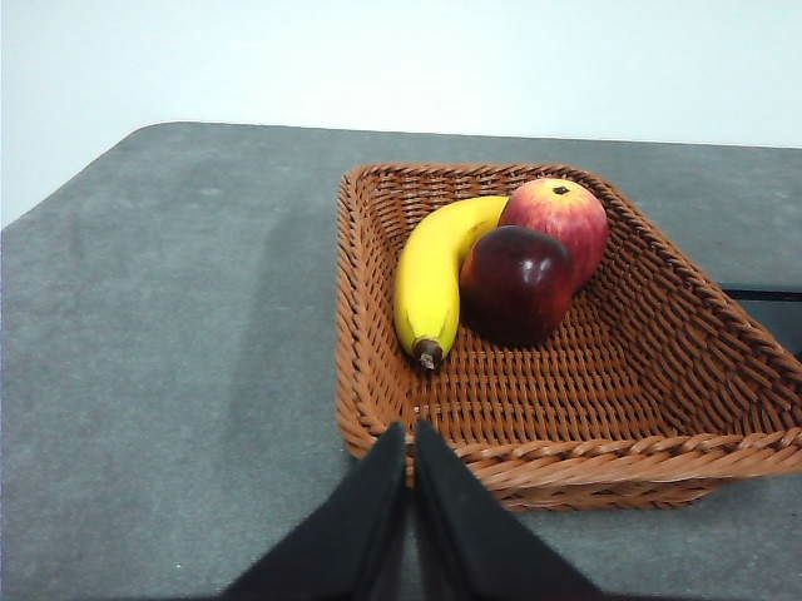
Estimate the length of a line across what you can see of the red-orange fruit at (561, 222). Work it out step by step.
Physical span ≈ 6.7 cm
Opposite edges: (521, 186), (601, 259)
Span in pixels = √((601 − 521)² + (259 − 186)²) = 108 px
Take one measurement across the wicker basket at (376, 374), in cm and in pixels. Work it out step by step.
Physical span ≈ 19.1 cm
Opposite edges: (337, 336), (771, 336)
Span in pixels = 771 − 337 = 434 px
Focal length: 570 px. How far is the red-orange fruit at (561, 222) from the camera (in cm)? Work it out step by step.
Distance = focal length × physical span ÷ span in pixels = 570 × 6.7 ÷ 108 = 35.4 cm
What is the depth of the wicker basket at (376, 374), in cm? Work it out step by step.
Distance = focal length × physical span ÷ span in pixels = 570 × 19.1 ÷ 434 = 25.1 cm
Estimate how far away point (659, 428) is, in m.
0.279
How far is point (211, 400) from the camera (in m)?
0.295
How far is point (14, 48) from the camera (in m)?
0.620
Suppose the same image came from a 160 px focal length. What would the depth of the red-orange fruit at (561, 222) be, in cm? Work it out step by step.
Distance = focal length × physical span ÷ span in pixels = 160 × 6.7 ÷ 108 = 9.9 cm
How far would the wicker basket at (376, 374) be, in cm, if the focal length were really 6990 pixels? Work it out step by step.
Distance = focal length × physical span ÷ span in pixels = 6990 × 19.1 ÷ 434 = 307.6 cm
